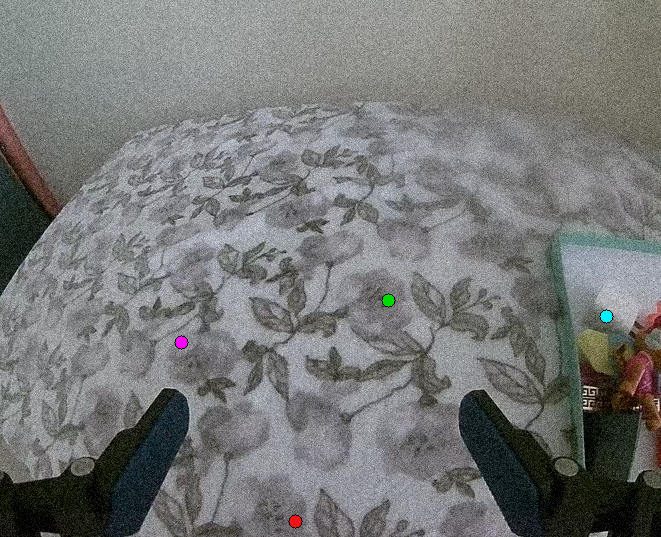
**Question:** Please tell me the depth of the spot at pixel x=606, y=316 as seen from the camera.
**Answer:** 21.9 cm

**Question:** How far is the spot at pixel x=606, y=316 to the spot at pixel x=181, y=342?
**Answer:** 38.3 cm

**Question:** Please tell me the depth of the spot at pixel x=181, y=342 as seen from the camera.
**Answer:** 31.7 cm

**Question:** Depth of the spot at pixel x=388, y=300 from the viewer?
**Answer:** 30.3 cm

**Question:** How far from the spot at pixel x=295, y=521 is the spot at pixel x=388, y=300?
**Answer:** 19.5 cm

